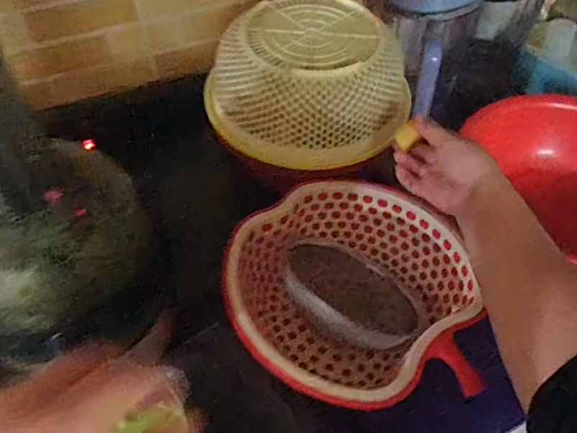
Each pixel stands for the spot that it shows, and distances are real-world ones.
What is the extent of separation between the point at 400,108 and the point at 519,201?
0.25 meters

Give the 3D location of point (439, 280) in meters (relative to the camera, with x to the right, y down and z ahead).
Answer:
(0.185, 0.079, 0.605)

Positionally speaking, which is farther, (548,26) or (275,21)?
(548,26)

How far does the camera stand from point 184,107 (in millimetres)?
850

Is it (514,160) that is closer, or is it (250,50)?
(250,50)

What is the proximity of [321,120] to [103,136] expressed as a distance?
1.424 feet

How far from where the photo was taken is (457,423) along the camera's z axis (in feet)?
1.56

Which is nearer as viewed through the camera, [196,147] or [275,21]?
[275,21]

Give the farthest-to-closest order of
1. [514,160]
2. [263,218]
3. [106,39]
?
[514,160] → [106,39] → [263,218]

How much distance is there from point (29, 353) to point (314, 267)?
33.8 centimetres

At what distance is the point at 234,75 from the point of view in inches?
25.46

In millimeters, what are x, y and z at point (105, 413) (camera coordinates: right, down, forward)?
(-76, 82, 206)

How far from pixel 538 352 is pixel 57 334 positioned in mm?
399

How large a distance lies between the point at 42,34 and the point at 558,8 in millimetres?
973

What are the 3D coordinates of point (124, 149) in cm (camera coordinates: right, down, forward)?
(-28.6, -11.6, 86.4)

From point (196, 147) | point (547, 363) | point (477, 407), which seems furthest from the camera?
point (196, 147)

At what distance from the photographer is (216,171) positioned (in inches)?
34.78

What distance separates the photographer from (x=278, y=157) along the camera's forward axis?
25.05 inches

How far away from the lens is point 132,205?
44.6 centimetres

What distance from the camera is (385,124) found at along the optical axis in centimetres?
66.4

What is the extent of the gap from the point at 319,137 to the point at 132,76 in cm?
33.7

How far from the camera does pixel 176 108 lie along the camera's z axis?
850 mm

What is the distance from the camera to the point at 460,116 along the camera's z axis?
2.847 feet
